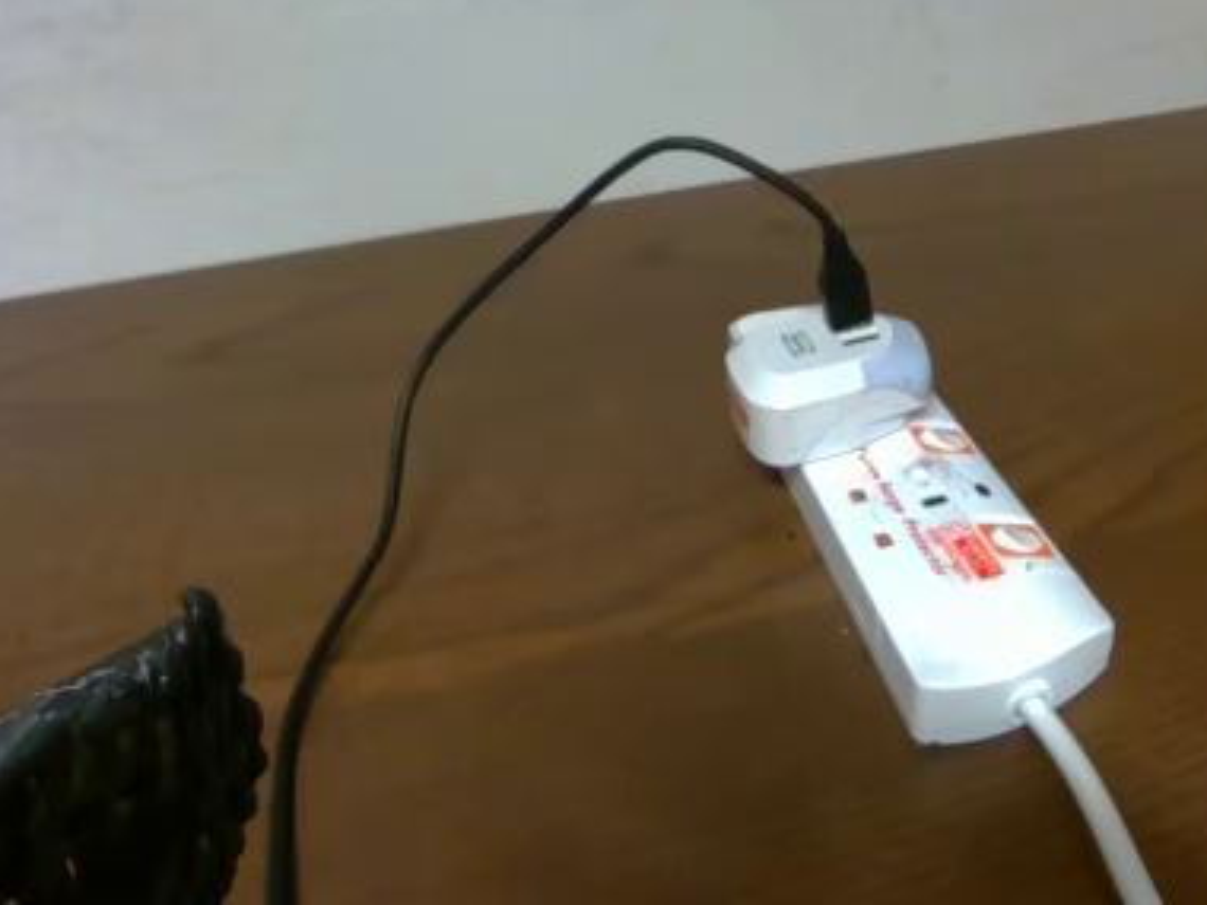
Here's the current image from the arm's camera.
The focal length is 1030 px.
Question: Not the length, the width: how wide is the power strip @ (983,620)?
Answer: 6.3 cm

